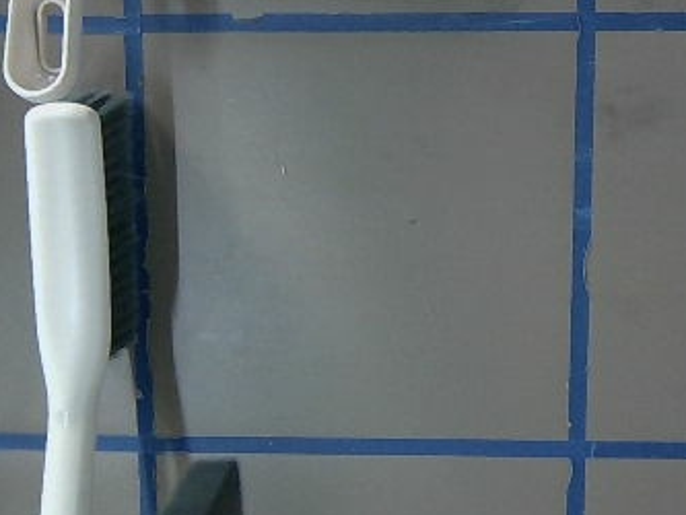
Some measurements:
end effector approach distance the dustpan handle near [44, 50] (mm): 328
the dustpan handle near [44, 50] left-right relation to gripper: left
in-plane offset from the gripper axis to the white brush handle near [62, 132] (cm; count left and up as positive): (+21, +3)
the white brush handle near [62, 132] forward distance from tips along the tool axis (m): 0.31
